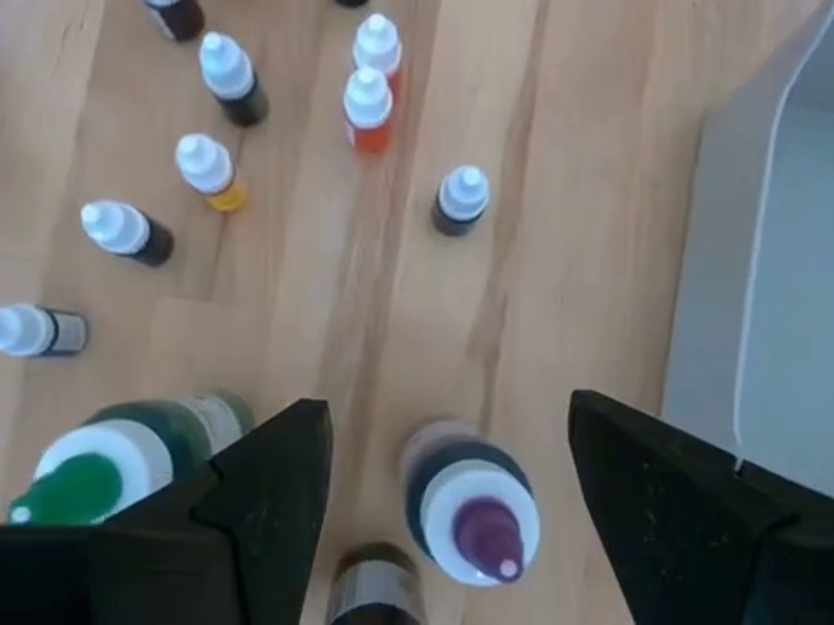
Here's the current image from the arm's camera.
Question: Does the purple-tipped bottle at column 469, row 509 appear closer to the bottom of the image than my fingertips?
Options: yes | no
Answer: yes

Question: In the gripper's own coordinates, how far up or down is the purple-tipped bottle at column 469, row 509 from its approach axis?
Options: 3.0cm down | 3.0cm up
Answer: 3.0cm down

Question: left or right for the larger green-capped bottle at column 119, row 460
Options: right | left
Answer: left

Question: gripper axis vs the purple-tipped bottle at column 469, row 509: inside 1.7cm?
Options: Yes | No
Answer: No

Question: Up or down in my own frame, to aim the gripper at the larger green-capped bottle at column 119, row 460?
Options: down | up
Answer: down

